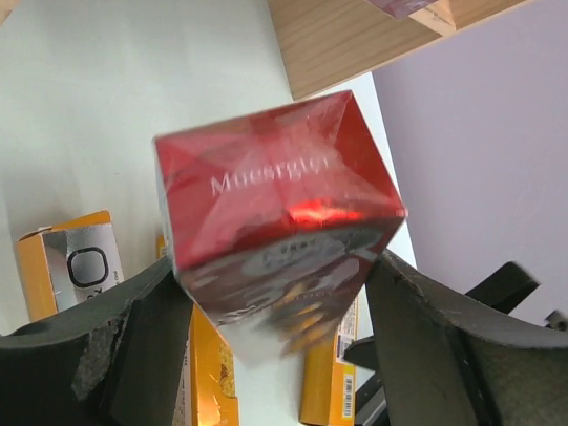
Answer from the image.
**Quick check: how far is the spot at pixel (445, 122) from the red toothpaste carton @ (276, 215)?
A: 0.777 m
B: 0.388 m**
A

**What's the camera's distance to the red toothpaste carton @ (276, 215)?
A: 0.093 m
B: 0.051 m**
A

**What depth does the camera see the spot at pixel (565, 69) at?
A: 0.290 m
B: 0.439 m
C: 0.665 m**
C

